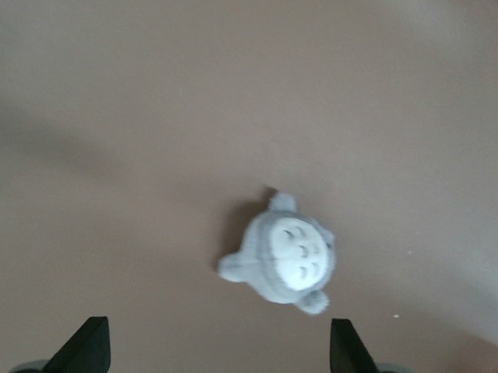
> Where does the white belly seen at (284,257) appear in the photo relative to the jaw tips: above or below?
above
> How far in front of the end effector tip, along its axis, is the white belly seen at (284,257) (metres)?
roughly 0.154 m
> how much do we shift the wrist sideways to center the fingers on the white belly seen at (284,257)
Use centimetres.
4.5 cm right
